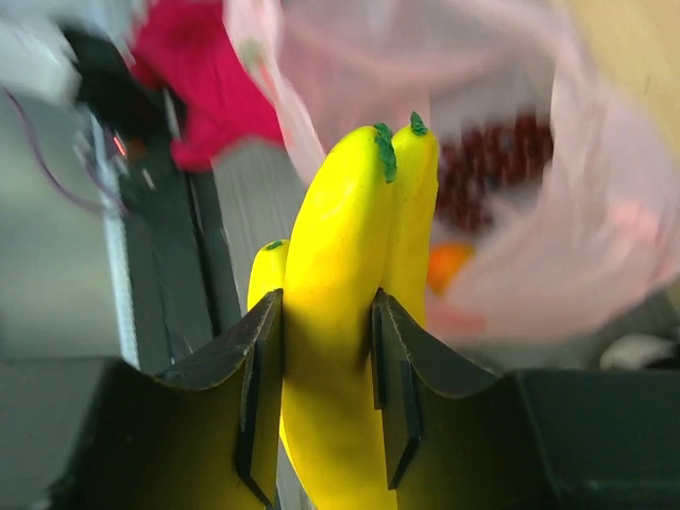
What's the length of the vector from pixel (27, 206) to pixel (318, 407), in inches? 28.0
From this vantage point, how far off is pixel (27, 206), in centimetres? 64.0
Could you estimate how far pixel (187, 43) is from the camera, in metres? 0.545
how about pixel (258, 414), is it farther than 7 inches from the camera No
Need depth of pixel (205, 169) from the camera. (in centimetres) 58.3
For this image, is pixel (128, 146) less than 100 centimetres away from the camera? Yes
